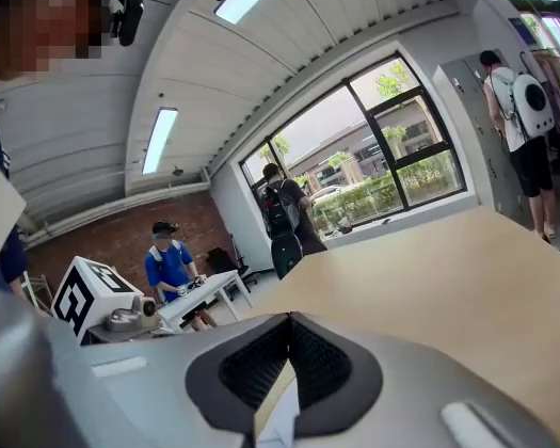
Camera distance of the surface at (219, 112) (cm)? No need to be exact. Approximately 200 centimeters.
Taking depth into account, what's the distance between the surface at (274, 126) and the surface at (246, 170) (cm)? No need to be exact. Approximately 109 centimeters.
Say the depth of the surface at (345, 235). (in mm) Approximately 2239 millimeters.
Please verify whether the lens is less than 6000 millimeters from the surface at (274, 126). Yes.
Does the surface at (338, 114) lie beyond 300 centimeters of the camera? No.
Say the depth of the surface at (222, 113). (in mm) Approximately 2048 millimeters.
